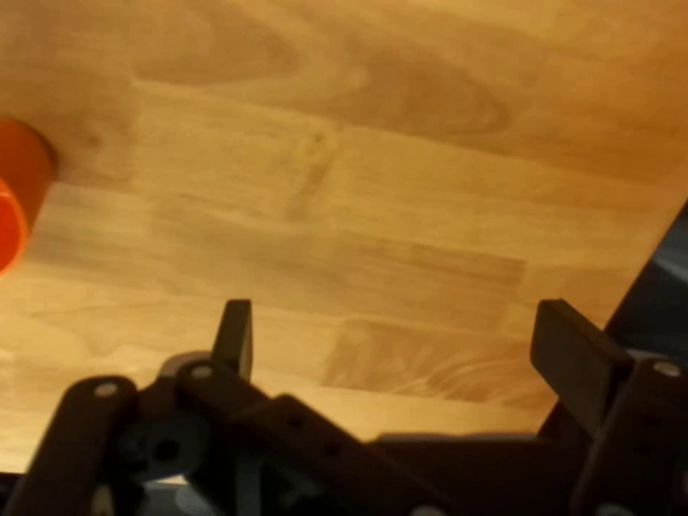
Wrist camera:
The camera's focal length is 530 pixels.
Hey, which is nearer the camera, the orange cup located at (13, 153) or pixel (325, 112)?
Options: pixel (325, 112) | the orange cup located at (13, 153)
the orange cup located at (13, 153)
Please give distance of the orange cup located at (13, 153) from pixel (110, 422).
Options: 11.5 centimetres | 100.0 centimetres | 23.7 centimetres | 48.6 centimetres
23.7 centimetres
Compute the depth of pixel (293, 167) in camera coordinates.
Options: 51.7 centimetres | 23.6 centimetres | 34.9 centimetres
34.9 centimetres
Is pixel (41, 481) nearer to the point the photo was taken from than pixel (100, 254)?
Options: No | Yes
Yes
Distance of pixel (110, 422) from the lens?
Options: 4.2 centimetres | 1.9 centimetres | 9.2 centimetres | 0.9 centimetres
9.2 centimetres
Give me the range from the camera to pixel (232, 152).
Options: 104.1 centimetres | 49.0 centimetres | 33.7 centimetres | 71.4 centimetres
33.7 centimetres
